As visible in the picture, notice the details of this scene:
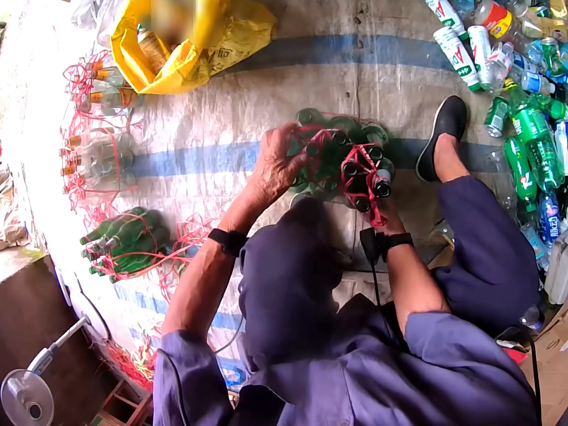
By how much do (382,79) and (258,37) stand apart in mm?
354

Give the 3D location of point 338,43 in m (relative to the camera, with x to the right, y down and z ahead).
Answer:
(0.133, -0.464, 0.579)

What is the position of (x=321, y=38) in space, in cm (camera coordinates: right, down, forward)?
(8.8, -48.4, 58.8)

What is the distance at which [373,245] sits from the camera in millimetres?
465

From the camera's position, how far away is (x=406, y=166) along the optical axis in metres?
0.63

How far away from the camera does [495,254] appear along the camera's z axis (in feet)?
0.93

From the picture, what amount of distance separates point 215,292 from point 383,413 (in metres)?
0.28

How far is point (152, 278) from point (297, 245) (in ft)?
2.92

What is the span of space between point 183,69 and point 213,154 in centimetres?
30.3

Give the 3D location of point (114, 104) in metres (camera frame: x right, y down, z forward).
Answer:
(-0.568, -0.339, 0.650)

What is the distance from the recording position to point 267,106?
2.151ft

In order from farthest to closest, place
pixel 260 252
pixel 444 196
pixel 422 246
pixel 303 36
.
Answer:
pixel 422 246, pixel 303 36, pixel 444 196, pixel 260 252

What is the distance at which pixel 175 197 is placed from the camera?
813mm

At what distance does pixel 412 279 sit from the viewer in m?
0.38

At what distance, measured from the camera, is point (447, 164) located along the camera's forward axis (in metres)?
0.51

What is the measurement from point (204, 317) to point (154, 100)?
76.5 centimetres

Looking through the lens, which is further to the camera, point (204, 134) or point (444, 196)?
point (204, 134)

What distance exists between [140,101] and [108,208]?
45.0 cm

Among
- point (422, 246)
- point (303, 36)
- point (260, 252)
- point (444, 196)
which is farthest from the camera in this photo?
point (422, 246)

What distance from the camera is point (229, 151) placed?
0.72m

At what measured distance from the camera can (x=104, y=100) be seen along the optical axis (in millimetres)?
604

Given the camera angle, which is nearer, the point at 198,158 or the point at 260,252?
the point at 260,252

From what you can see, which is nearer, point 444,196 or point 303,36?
point 444,196
